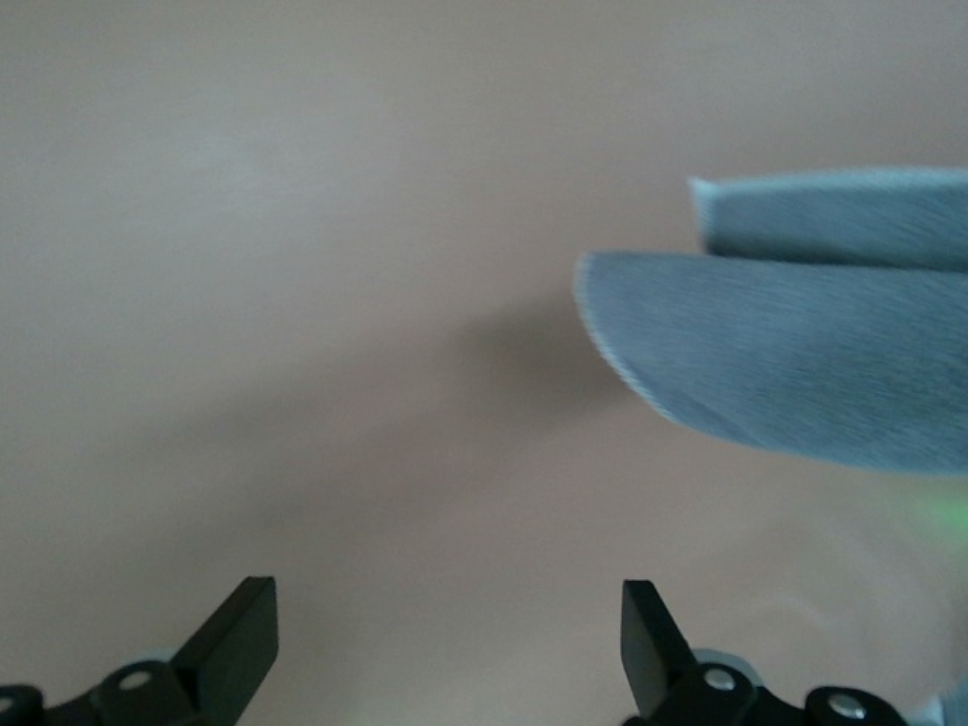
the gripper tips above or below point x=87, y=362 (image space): below
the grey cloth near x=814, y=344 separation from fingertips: 16.0 cm
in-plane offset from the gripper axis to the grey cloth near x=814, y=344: 13.2 cm right, 6.7 cm up
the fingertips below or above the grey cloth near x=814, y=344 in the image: below
